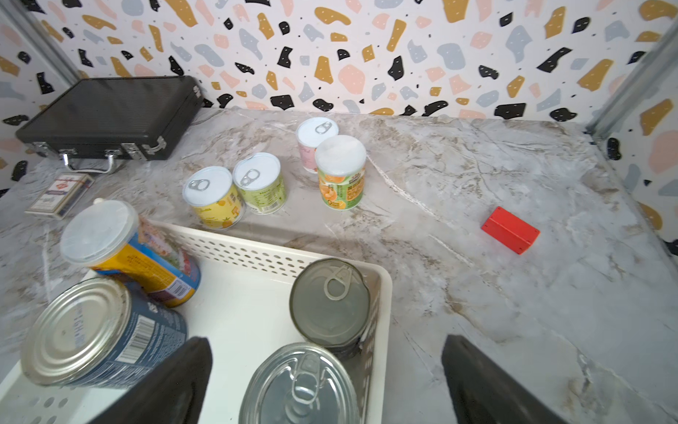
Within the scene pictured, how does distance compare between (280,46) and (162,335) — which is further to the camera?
(280,46)

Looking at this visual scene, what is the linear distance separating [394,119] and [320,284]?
41.6 cm

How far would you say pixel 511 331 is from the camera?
12.08 inches

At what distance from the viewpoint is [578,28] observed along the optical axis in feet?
1.369

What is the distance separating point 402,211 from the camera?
40.6cm

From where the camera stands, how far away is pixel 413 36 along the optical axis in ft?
1.490

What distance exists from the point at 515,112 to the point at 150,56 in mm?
813

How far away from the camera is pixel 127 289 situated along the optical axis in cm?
23.5

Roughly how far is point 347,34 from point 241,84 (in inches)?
10.58

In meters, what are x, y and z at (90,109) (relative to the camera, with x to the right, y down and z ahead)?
(-0.525, -0.202, 0.495)

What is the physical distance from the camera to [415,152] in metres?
0.479

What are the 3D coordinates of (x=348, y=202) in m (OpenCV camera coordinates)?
(0.014, -0.015, 0.396)

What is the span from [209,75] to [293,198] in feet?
1.235

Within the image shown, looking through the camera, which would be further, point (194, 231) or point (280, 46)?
point (280, 46)

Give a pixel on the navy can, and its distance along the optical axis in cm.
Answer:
[301, 389], 18.8 cm

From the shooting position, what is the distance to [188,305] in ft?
1.080

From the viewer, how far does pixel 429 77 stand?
1.656 feet

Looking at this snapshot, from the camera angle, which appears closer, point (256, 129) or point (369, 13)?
point (369, 13)
